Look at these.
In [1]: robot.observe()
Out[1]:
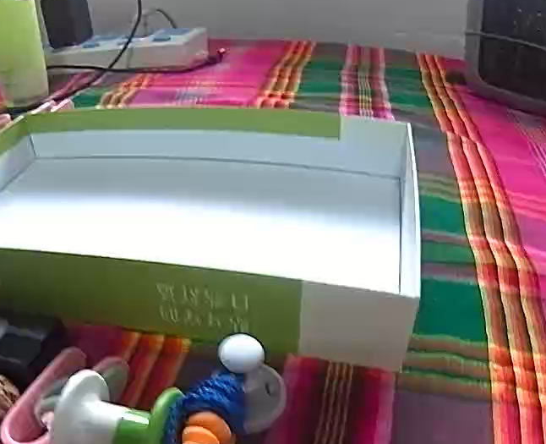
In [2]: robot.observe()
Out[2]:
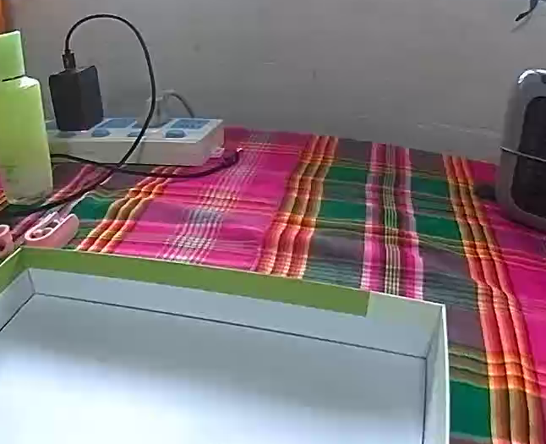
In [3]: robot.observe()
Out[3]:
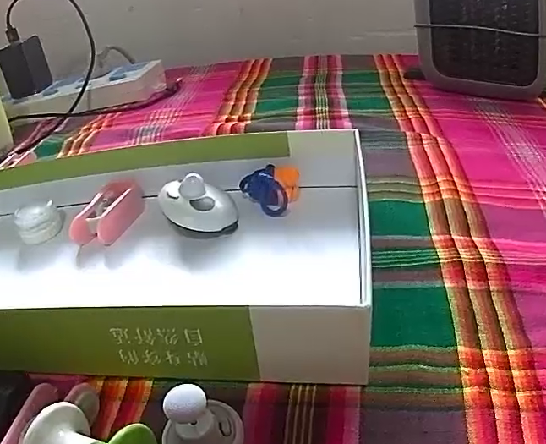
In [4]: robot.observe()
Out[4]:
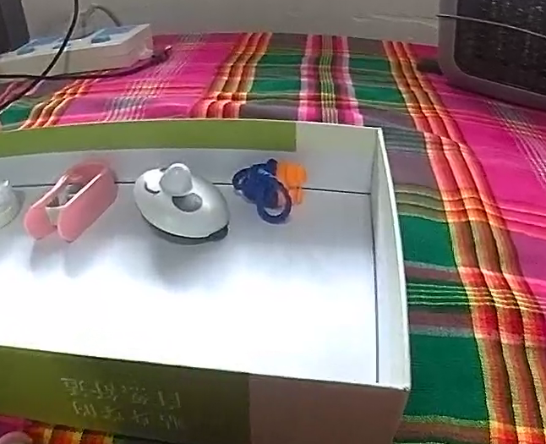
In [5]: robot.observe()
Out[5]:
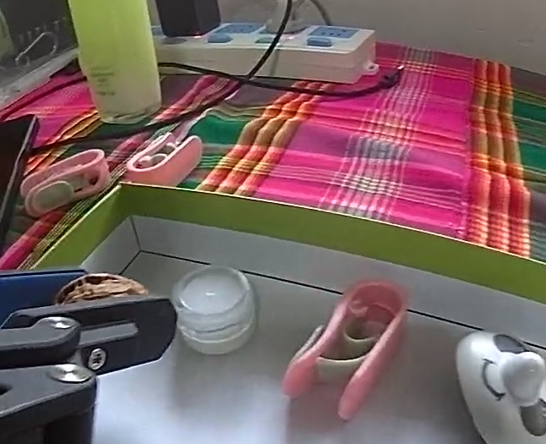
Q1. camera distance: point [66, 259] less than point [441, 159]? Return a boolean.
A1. true

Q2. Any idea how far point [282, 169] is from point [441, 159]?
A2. 87 millimeters

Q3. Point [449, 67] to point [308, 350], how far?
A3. 344 millimeters

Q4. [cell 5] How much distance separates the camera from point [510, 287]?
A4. 158 millimeters

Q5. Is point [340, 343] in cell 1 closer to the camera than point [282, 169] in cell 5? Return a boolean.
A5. true

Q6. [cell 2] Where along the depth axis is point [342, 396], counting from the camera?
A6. 232 millimeters

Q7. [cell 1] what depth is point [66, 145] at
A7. 322 millimeters

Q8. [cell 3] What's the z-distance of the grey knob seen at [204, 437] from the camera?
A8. 140 millimeters

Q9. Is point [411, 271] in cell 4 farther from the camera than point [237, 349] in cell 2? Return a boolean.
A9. false

